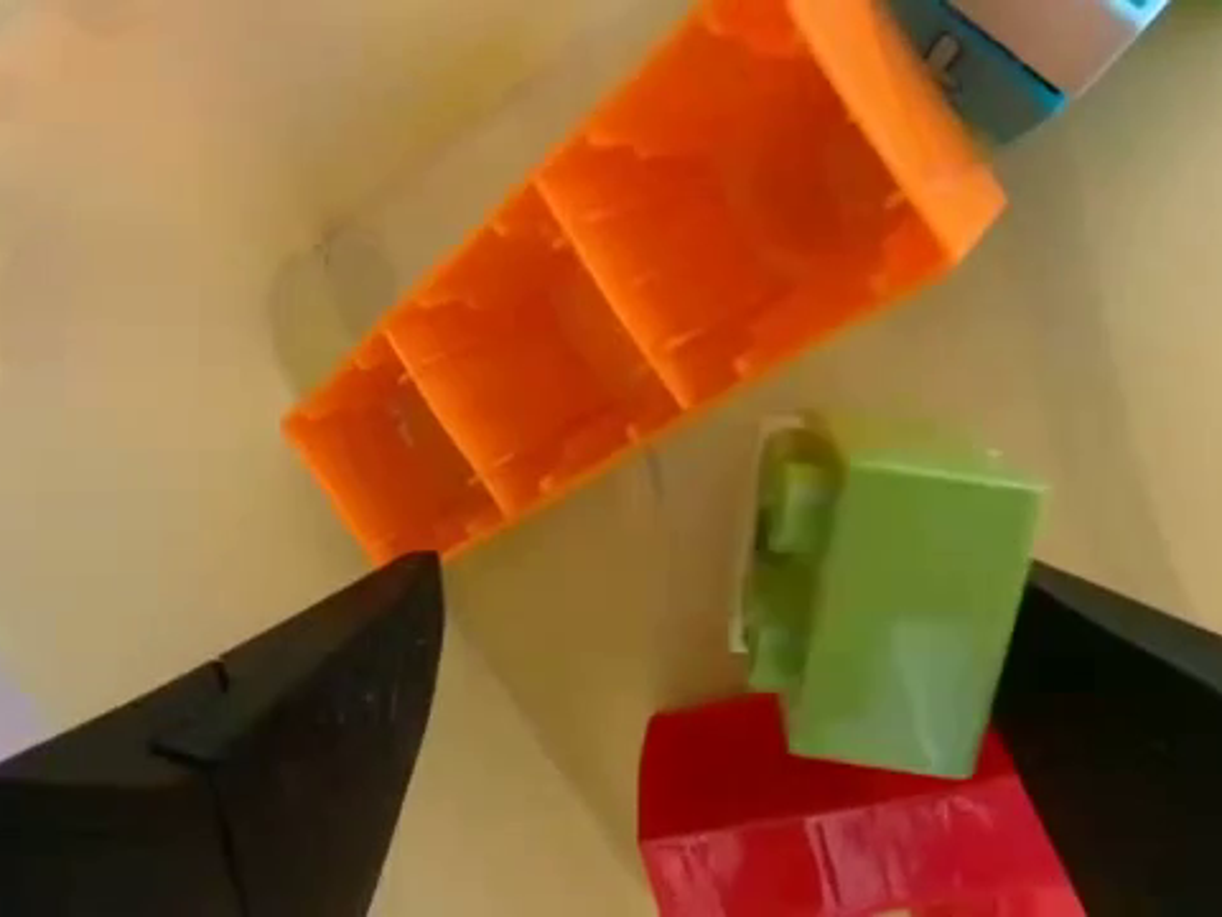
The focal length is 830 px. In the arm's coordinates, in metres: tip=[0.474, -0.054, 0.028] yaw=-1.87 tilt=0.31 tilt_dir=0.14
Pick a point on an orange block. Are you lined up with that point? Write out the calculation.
Orange block: pixel (767, 192)
Spot straight below the gripper: (730, 547)
Gap right in the picture ≈ 0.006 m
Gap up in the picture ≈ 0.050 m
Picture right, in the arm's axes = (cos(yaw), sin(yaw)) = (cos(-1.87), sin(-1.87)) = (-0.295, -0.956)
Picture up, in the arm's axes = (-sin(yaw), cos(yaw)) = (0.956, -0.295)
Move = gap right × picture right + gap up × picture up = 0.006 × (-0.295, -0.956) + 0.050 × (0.956, -0.295) = (0.046, -0.020) m
Goal = tip + move = (0.474, -0.054) + (0.046, -0.020) = (0.520, -0.074) m
Distance to move = √(0.046² + (-0.020)²) = 0.050 m
Lined up (within 0.02 m)? 0.050 ≥ 0.02, so no
